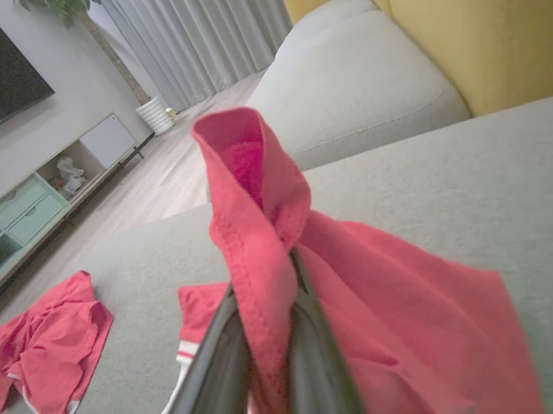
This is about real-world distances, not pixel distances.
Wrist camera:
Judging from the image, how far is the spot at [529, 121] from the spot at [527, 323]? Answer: 9.4 in.
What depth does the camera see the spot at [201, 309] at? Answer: 8.9 in.
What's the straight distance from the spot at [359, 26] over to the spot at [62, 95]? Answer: 110.5 in.
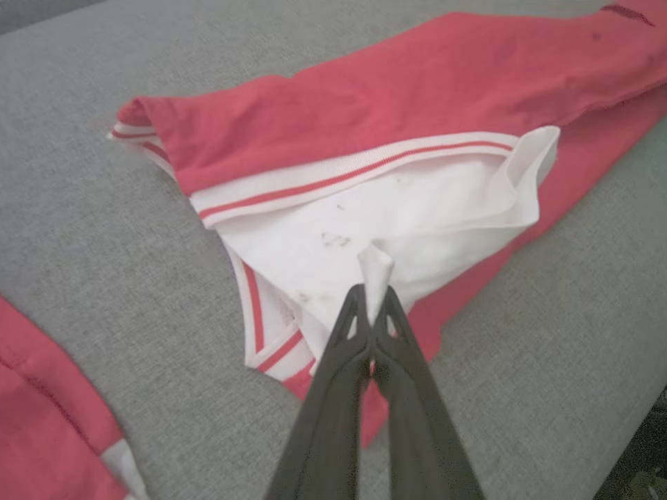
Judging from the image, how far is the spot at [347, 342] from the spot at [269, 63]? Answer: 8.5 in.
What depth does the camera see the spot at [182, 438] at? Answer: 5.1 in.
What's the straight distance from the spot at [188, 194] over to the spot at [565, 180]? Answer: 8.0 in.
